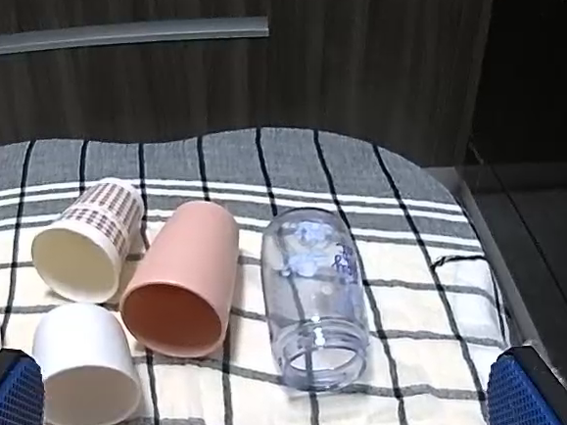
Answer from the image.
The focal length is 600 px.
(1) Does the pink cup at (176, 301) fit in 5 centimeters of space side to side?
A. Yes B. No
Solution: B. No
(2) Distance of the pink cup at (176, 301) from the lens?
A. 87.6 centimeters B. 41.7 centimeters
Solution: B. 41.7 centimeters
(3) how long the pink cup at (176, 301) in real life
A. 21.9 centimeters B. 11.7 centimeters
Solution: B. 11.7 centimeters
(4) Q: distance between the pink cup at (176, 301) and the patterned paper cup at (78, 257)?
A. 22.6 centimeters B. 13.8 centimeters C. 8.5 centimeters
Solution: C. 8.5 centimeters
